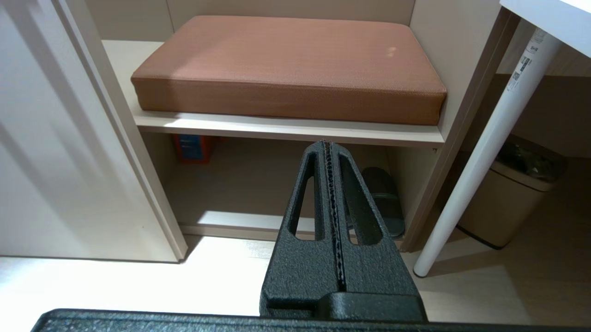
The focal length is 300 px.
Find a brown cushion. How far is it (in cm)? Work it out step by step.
Pixel: (295, 65)
Endpoints: (146, 60), (438, 75)
Size in pixels = √((438 − 146)² + (75 − 60)²) = 292 px
True size ≈ 65.8 cm
Distance from the camera = focal length × true size ÷ size in pixels = 300 × 65.8 ÷ 292 = 67.6 cm
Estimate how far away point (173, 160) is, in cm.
104.0
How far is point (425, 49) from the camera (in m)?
0.75
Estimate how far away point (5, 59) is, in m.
0.47
